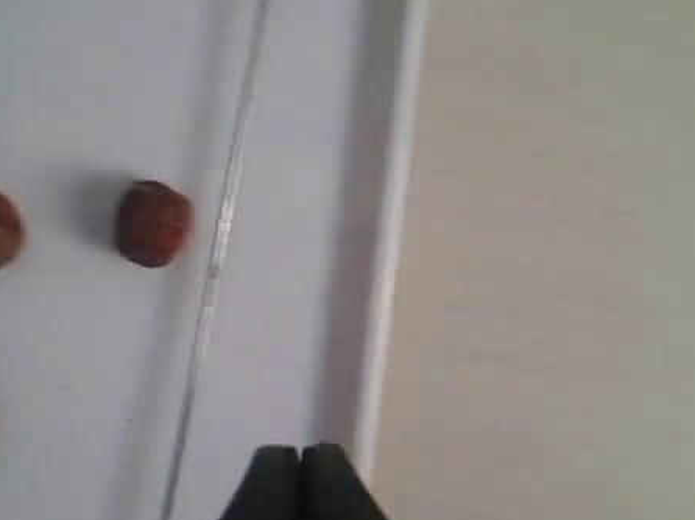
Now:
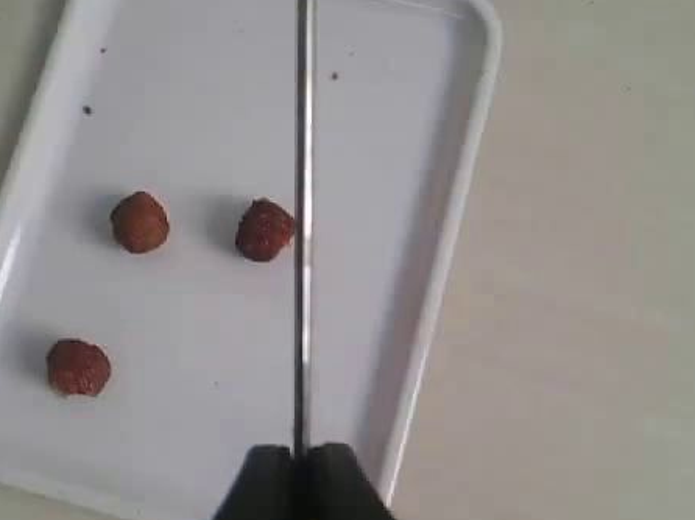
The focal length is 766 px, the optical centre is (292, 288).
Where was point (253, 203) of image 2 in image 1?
[132, 185]
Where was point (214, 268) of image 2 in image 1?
[95, 274]
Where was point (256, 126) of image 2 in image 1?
[117, 62]
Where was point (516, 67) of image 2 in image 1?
out of view
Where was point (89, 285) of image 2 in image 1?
out of view
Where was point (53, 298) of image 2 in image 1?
out of view
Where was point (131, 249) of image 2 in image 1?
out of view
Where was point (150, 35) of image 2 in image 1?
out of view
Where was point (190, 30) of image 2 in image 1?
out of view
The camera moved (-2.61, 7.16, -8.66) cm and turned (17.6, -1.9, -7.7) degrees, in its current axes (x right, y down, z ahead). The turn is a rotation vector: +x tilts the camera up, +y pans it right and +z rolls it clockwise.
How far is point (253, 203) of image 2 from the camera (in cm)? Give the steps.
Match in image 1: (132, 185)
Lens distortion: small
With the camera's turn undone = (132, 185) rotated by (-17.6, 1.9, 7.7) degrees = (157, 403)
Disparity in y = 403 - 203 = 200 px
Pixels from centre = 403 - 288 = 115 px
Depth = (focal length * move down - pixels from centre * move ahead) / disparity = (766 * 7.16 - 115 * (-8.66)) / 200 = (5484.56 - (-995.9)) / 200 = 6480.46 / 200 = 32.4 cm
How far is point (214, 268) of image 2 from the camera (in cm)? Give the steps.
Match in image 1: (95, 274)
Lens distortion: small
With the camera's turn undone = (95, 274) rotated by (-17.6, 1.9, 7.7) degrees = (103, 488)
Disparity in y = 488 - 268 = 220 px
Pixels from centre = 488 - 288 = 200 px
Depth = (focal length * move down - pixels from centre * move ahead) / disparity = (766 * 7.16 - 200 * (-8.66)) / 220 = (5484.56 - (-1732)) / 220 = 7216.56 / 220 = 32.8 cm
